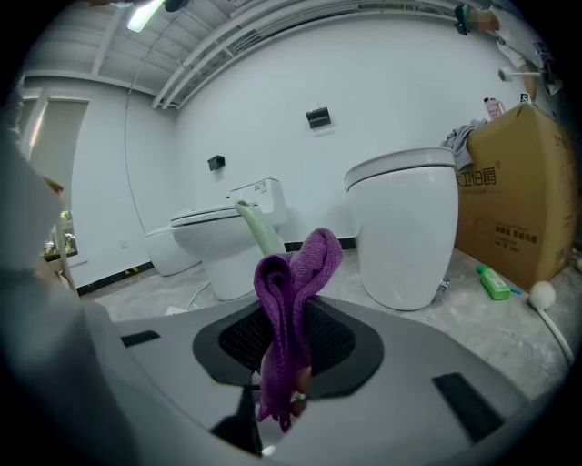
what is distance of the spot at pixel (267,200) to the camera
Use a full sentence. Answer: From the lens, the spot at pixel (267,200) is about 0.837 meters away.
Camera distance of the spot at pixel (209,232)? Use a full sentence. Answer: The depth at the spot at pixel (209,232) is 0.496 meters.
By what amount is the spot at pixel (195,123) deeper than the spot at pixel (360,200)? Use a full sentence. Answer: The spot at pixel (195,123) is farther from the camera than the spot at pixel (360,200) by 0.958 meters.
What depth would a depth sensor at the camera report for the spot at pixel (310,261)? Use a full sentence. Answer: The spot at pixel (310,261) has a depth from the camera of 0.101 meters.
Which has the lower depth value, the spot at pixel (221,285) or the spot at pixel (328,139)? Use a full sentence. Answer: Of the spot at pixel (221,285) and the spot at pixel (328,139), the lower depth value goes to the spot at pixel (221,285).
